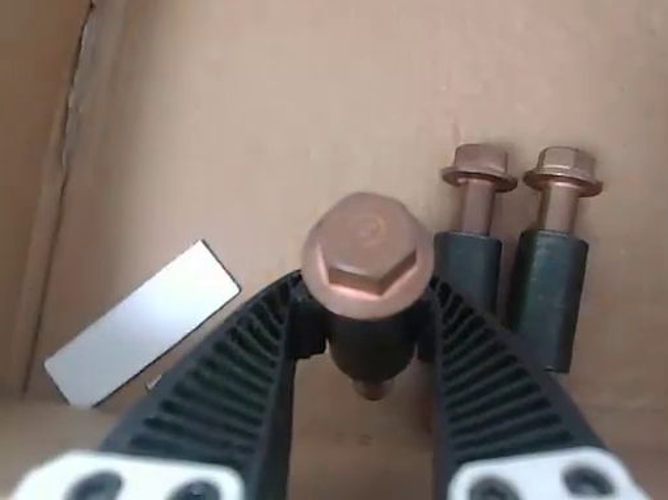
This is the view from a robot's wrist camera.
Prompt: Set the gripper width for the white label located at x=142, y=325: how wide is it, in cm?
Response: Maybe 1.9 cm.

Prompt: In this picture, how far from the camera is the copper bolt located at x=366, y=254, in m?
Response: 0.097 m.

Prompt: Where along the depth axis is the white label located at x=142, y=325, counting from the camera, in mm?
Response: It's 158 mm away.

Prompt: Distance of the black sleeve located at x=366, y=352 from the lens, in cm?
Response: That's 11.7 cm.

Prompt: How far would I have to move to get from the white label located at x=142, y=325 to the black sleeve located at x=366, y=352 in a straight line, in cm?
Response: Just about 7.5 cm.

